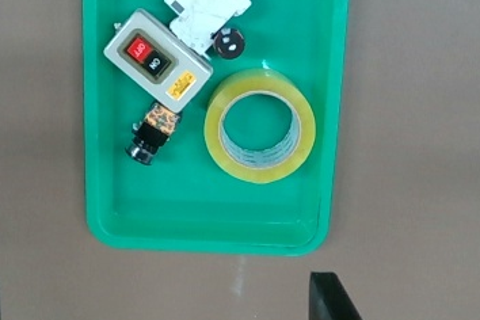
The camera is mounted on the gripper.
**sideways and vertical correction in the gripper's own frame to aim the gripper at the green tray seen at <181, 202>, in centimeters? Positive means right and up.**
-0.1, -10.8

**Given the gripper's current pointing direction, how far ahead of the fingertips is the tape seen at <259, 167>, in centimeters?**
36.9

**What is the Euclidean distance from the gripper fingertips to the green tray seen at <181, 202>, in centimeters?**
43.8

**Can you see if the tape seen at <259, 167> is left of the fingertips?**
nope

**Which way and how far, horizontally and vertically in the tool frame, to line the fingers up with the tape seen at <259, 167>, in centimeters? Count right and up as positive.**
8.1, -5.3

